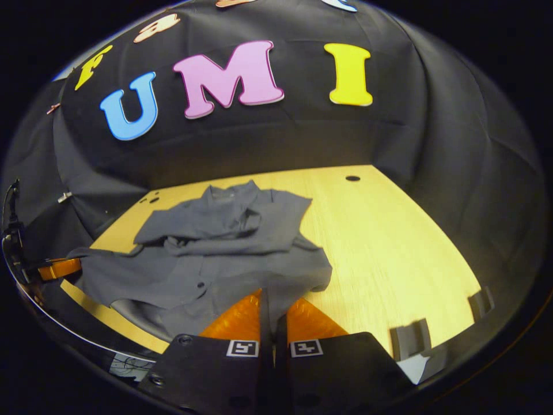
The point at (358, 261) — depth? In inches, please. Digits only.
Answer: 11.8
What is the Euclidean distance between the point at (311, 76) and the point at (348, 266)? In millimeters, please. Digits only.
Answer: 630
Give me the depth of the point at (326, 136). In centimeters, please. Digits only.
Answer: 62.7
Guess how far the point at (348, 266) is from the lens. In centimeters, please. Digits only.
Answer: 29.6
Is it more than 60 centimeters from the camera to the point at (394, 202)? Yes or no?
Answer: No
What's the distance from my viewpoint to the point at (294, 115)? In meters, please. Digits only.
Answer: 0.569
